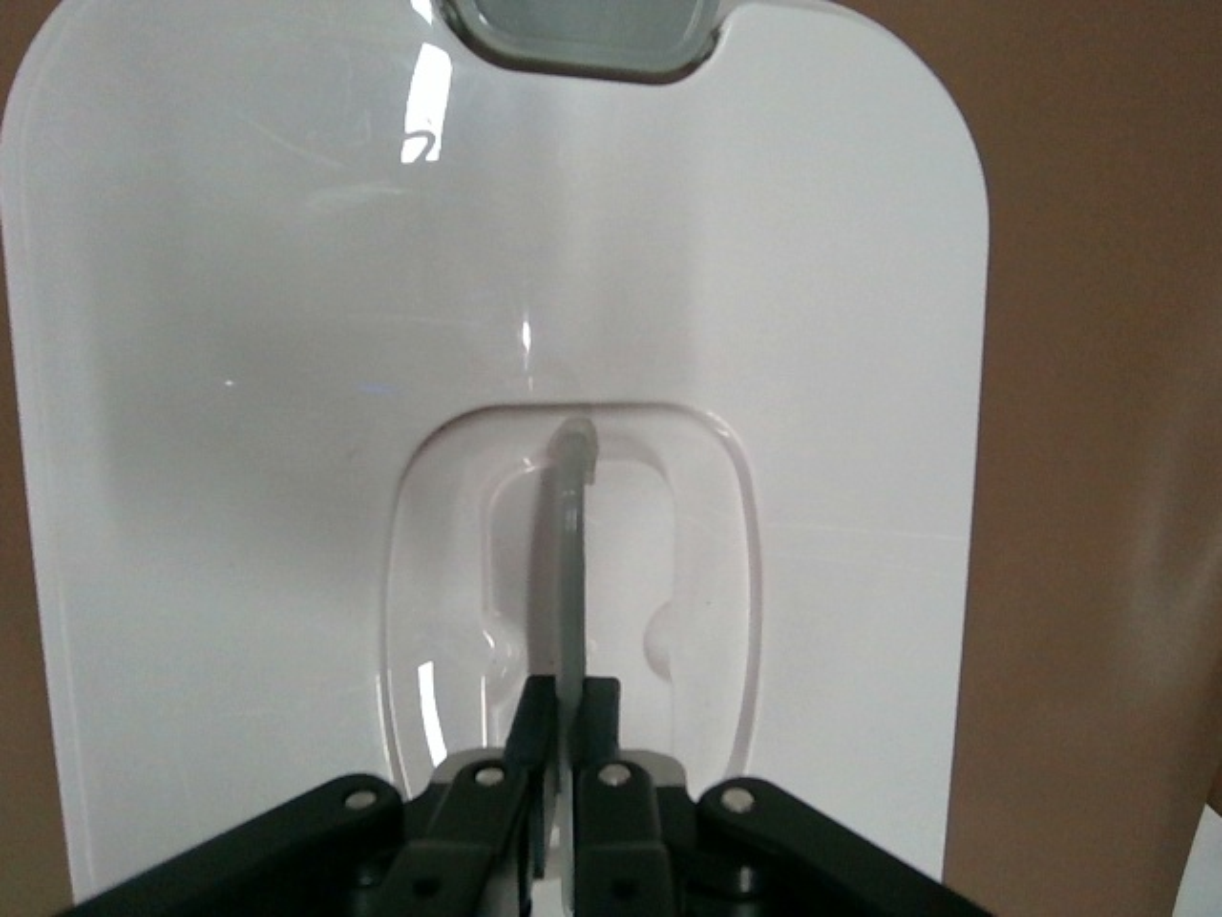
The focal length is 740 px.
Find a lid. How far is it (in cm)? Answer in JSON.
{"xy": [251, 381], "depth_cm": 16.1}
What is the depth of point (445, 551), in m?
0.172
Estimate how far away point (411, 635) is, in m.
0.174
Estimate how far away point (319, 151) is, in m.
0.155
